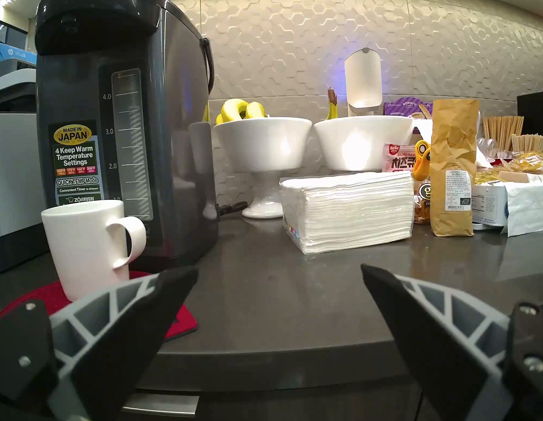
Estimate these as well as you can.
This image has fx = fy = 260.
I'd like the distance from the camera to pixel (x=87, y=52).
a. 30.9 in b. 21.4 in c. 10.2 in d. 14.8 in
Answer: c
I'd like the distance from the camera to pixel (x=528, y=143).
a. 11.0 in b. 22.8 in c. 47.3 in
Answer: b
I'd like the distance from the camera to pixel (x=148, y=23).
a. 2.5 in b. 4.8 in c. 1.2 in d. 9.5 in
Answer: d
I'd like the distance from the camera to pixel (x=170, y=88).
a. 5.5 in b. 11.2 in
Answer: b
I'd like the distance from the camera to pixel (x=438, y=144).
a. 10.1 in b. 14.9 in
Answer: b
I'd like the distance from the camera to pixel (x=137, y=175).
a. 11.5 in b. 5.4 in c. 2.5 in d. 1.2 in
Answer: a
